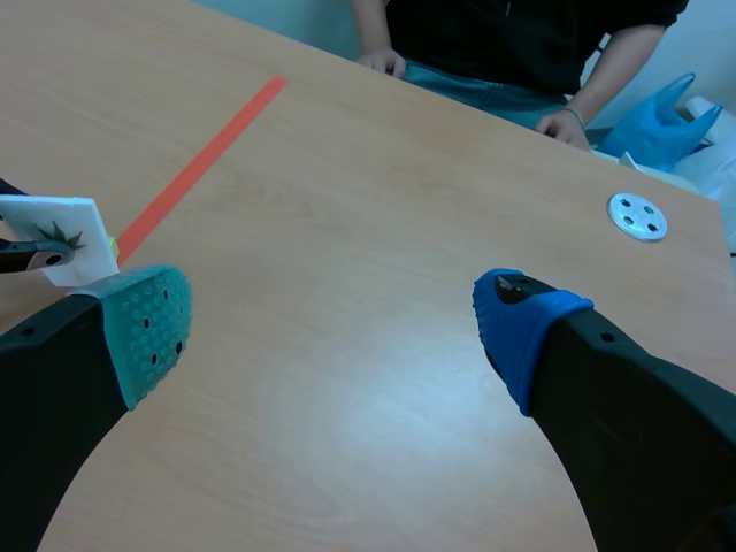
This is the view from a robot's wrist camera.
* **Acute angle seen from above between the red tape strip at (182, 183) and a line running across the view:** 70 degrees
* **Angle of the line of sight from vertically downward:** 36 degrees
